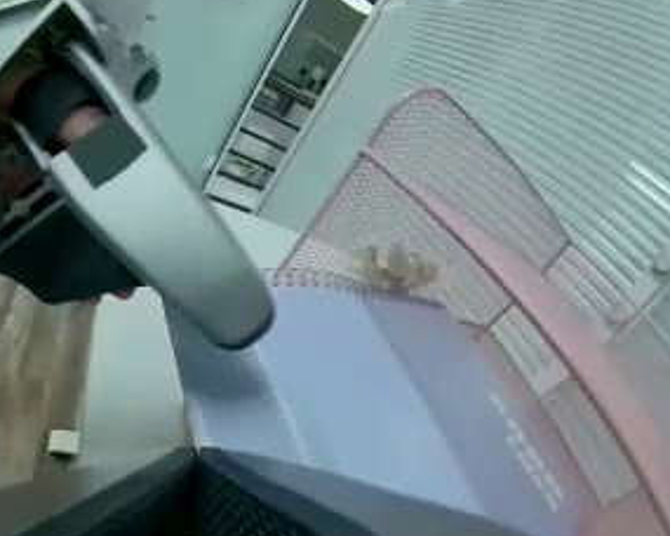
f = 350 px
i need the depth for point (224, 48)
Answer: approximately 1.68m
i need the depth for point (104, 83)
Answer: approximately 0.09m
i need the depth for point (273, 12)
Answer: approximately 1.68m
i need the depth for point (219, 57)
Answer: approximately 1.70m
i need the depth for point (5, 262)
Answer: approximately 0.11m
i need the depth for point (273, 52)
Answer: approximately 1.81m
What's the length of the vector from point (273, 12) to point (236, 106)?
Answer: approximately 0.56m
